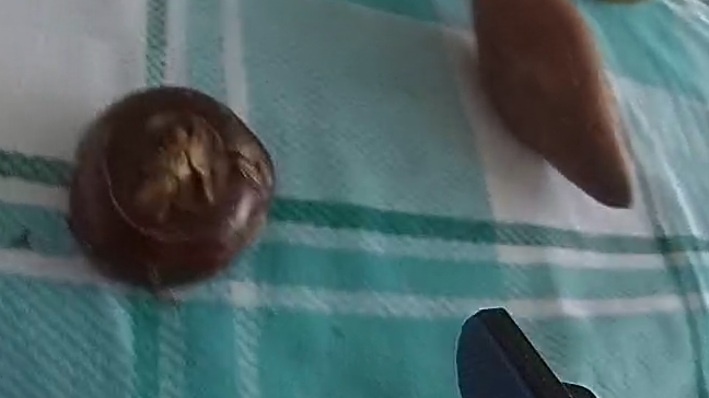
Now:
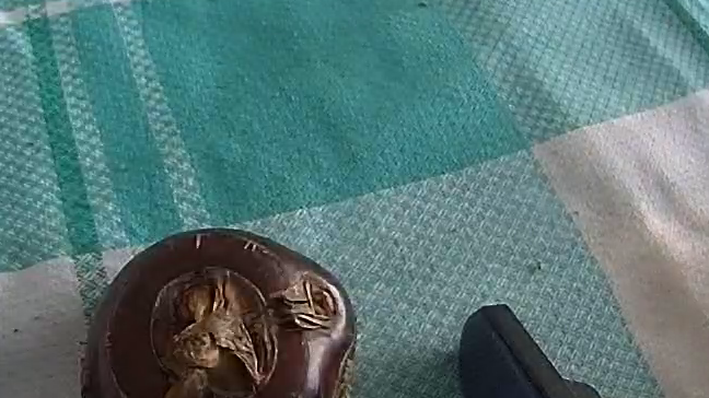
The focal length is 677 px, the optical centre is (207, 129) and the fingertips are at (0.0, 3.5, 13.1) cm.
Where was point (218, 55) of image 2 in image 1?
out of view
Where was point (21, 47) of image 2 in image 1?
[122, 334]
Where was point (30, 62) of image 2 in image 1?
[130, 364]
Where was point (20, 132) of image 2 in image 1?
out of view
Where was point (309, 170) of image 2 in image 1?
out of view
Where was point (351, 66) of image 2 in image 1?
out of view
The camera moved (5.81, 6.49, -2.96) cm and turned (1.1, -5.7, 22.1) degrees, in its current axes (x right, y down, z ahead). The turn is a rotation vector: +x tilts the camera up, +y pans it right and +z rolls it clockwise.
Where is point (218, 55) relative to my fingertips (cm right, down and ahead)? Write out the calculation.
Same point in image 1: out of view, so can't triangulate
Depth ≈ 15.7 cm
Right of the camera = (x - centre x) · depth / focal length = (218 - 207) · 15.7 / 677 = 0.3 cm
Down from the camera = (y - centre y) · depth / focal length = (55 - 129) · 15.7 / 677 = -1.7 cm
From the fingertips = (right, down, depth) - fingertips = (0.3, -1.7, 15.7) - (0.0, 3.5, 13.1) = (0.3, -5.2, 2.6) cm
Is that point where the fingertips would close? no
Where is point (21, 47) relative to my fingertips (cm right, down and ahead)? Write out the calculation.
Same point in image 1: (122, 334)
Lens distortion: small
Without the rotation = (122, 334) rotated by (-1.1, 5.7, -22.1) degrees = (274, 352)
Disparity in y = 352 - 47 = 305 px
Pixels from centre = 352 - 129 = 223 px
Depth = (focal length · move down - pixels from centre · move ahead) / disparity = (677 · 6.49 - 223 · (-2.96)) / 305 = (4393.73 - (-660.08)) / 305 = 5053.81 / 305 = 16.6 cm
Right of the camera ≈ -4.7 cm
Down from the camera ≈ -2.1 cm
From the fingertips = (right, down, depth) - fingertips = (-4.7, -2.1, 16.6) - (0.0, 3.5, 13.1) = (-4.7, -5.6, 3.5) cm
Is that point where the fingertips would close? no
